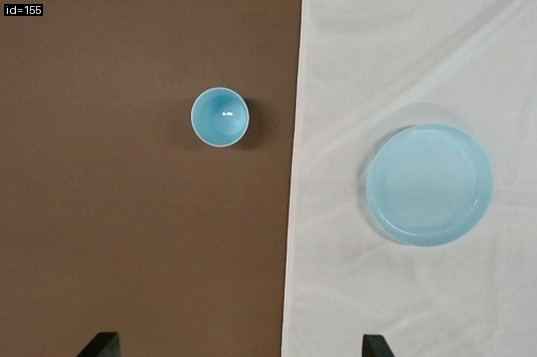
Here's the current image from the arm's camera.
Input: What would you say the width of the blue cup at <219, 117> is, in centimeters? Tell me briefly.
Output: I'd say 8.5 centimetres.
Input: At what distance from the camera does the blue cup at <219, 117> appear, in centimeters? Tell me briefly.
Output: The depth is 60.8 centimetres.
